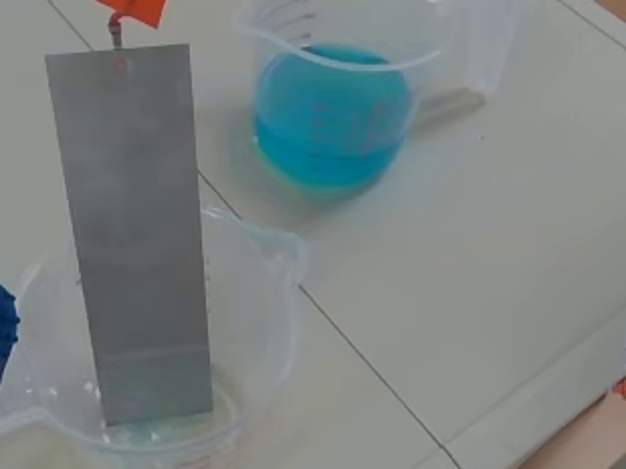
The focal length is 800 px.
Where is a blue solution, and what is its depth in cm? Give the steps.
Pixel: (330, 124)
Edges: (257, 113), (403, 136)
Apparent size = √((403 − 257)² + (136 − 113)²) = 148 px
Actual size ≈ 7.0 cm
Depth = focal length × actual size ÷ apparent size = 800 × 7.0 ÷ 148 = 37.8 cm
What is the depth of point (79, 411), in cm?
31.6
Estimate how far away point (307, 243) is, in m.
0.369
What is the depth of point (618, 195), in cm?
39.2
